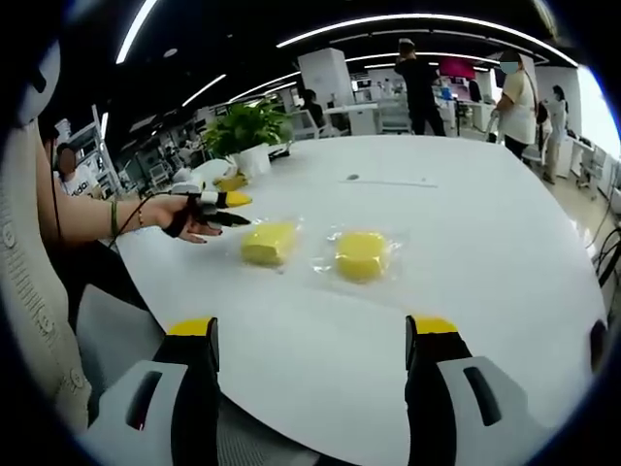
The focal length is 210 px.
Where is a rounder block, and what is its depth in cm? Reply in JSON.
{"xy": [361, 254], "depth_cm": 29.0}
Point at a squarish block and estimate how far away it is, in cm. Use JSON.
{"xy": [269, 242], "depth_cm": 36.1}
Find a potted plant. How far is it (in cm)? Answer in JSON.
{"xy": [247, 136], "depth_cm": 71.0}
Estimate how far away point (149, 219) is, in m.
0.307
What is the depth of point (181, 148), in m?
4.521
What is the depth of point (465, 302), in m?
0.210
